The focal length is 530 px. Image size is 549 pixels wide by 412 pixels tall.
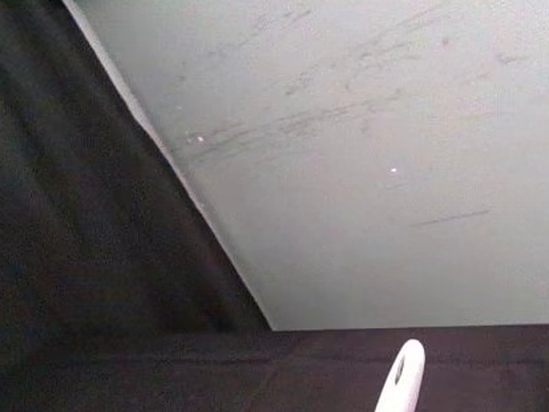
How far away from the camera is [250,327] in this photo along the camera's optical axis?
1041 millimetres

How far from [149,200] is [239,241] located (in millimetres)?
181

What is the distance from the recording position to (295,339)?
20.58 inches

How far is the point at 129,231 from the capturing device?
982mm

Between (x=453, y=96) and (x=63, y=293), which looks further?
(x=63, y=293)

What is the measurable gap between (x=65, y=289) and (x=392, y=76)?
0.666 m

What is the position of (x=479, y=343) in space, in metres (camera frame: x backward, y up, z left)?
(-0.383, -0.106, -0.157)

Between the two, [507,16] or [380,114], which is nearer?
[507,16]

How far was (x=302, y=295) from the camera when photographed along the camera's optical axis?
0.991 metres

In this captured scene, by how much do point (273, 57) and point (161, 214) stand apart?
0.375 m

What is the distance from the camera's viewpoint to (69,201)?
94.2cm

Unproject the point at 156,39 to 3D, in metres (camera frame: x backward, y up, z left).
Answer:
(-0.863, 0.261, 0.184)

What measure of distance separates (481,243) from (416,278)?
0.436 ft

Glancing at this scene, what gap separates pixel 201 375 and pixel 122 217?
0.489 m

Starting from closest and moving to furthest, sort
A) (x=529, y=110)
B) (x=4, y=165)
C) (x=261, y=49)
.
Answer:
(x=529, y=110), (x=261, y=49), (x=4, y=165)

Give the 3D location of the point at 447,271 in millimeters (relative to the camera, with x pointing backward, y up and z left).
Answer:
(-779, -101, -265)

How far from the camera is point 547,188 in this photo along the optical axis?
0.632 meters

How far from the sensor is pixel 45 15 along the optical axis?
0.898m

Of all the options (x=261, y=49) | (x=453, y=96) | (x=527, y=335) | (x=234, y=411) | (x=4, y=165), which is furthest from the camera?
(x=4, y=165)

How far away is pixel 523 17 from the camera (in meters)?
0.558

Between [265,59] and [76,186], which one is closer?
[265,59]

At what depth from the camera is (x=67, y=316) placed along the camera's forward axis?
3.124 ft

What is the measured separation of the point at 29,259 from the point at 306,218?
0.476 meters
